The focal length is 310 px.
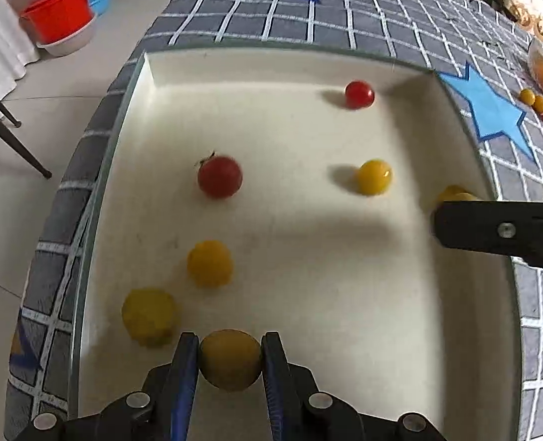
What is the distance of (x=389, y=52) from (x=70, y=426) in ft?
1.09

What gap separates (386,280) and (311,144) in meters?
0.09

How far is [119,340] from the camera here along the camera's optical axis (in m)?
0.13

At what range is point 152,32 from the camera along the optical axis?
0.24 meters

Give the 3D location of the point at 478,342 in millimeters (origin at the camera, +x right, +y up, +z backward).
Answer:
(122, -63, -138)

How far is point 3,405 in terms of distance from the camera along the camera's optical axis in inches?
19.38

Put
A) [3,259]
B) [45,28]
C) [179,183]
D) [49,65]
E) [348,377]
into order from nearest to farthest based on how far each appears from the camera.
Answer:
[348,377]
[179,183]
[3,259]
[45,28]
[49,65]

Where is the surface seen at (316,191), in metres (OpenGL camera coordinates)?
(0.025, 0.016, -0.169)

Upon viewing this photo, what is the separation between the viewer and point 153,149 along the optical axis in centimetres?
17.7

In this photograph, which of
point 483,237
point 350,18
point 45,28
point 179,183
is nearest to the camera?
point 483,237

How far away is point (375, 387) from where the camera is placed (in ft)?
0.42

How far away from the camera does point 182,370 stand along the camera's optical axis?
3.28 inches

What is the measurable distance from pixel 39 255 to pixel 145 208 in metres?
0.07

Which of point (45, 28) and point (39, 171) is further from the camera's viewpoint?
point (45, 28)

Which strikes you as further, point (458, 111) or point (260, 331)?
point (458, 111)

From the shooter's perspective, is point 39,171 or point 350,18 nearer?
point 350,18

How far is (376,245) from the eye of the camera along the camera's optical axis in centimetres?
15.8

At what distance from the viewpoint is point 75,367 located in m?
0.10

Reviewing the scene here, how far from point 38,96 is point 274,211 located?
137.5 cm

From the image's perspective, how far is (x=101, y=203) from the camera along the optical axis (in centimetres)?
12.8

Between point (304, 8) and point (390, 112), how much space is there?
16.7 cm

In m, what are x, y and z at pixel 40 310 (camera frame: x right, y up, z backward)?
(-0.129, -0.047, -0.132)

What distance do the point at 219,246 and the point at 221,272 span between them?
0.01m
